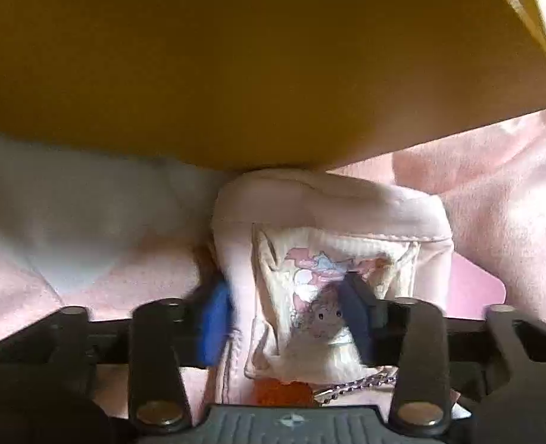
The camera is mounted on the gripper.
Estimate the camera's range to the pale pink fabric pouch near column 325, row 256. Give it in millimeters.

152

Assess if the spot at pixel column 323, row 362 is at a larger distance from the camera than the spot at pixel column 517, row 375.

Yes

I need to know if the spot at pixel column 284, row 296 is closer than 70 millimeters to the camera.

No

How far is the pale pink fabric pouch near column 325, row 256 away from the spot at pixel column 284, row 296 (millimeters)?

20

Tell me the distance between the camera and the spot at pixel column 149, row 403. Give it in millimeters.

67

